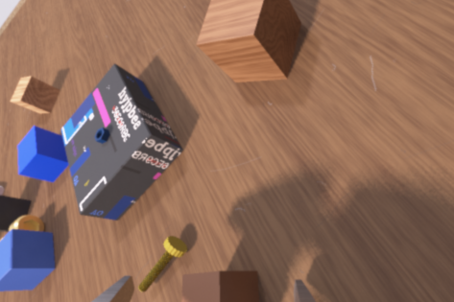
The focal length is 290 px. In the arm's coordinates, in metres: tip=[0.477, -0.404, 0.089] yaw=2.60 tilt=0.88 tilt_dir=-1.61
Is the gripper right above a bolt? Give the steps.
Bolt: at (172, 250)
Going straight down, the gripper lands at: (246, 281)
Offset right in the image ~ -0.045 m
Offset up in the image ~ 0.016 m
Image right, in the arm's axes = (cos(yaw), sin(yaw)) = (cos(2.60), sin(2.60)) = (-0.857, 0.516)
Image up, in the arm's axes = (-sin(yaw), cos(yaw)) = (-0.516, -0.857)
Move = offset right * image right + offset up * image up = -0.045 * (-0.857, 0.516) + 0.016 * (-0.516, -0.857) = (0.030, -0.037) m
Target = tip + move = (0.477, -0.404) + (0.030, -0.037) = (0.507, -0.441) m
Distance to move = sqrt(0.030**2 + (-0.037)**2) = 0.048 m
Lined up (within 0.02 m)? 0.048 >= 0.02, so no
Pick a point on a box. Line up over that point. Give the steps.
Box: at (126, 149)
Going straight down, the gripper lands at: (246, 281)
Offset right in the image ~ -0.079 m
Offset up in the image ~ 0.082 m
Image right, in the arm's axes = (cos(yaw), sin(yaw)) = (cos(2.60), sin(2.60)) = (-0.857, 0.516)
Image up, in the arm's axes = (-sin(yaw), cos(yaw)) = (-0.516, -0.857)
Move = offset right * image right + offset up * image up = -0.079 * (-0.857, 0.516) + 0.082 * (-0.516, -0.857) = (0.025, -0.111) m
Target = tip + move = (0.477, -0.404) + (0.025, -0.111) = (0.502, -0.515) m
Distance to move = sqrt(0.025**2 + (-0.111)**2) = 0.114 m
Lined up to begin with (within 0.02 m)? 0.114 >= 0.02, so no
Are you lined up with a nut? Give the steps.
Nut: at (102, 135)
Going straight down, the gripper lands at: (246, 281)
Offset right in the image ~ -0.102 m
Offset up in the image ~ 0.095 m
Image right, in the arm's axes = (cos(yaw), sin(yaw)) = (cos(2.60), sin(2.60)) = (-0.857, 0.516)
Image up, in the arm's axes = (-sin(yaw), cos(yaw)) = (-0.516, -0.857)
Move = offset right * image right + offset up * image up = -0.102 * (-0.857, 0.516) + 0.095 * (-0.516, -0.857) = (0.038, -0.134) m
Target = tip + move = (0.477, -0.404) + (0.038, -0.134) = (0.515, -0.538) m
Distance to move = sqrt(0.038**2 + (-0.134)**2) = 0.139 m
Lined up (within 0.02 m)? 0.139 >= 0.02, so no
